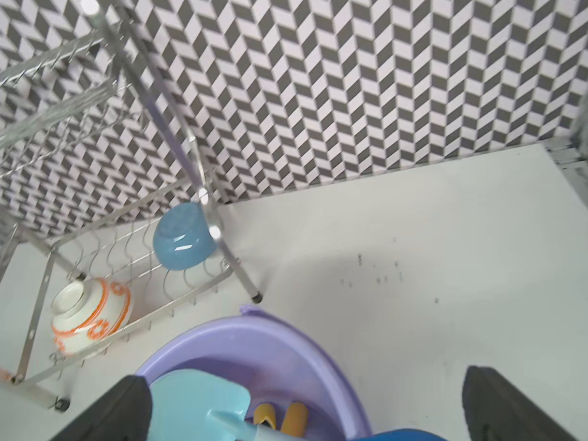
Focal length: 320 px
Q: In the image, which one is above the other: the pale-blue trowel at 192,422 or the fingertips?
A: The fingertips.
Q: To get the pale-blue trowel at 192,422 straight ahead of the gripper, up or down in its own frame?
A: Down.
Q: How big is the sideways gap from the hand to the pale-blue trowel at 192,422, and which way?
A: Left 0.085 meters.
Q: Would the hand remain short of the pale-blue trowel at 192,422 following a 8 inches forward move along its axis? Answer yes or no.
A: No.
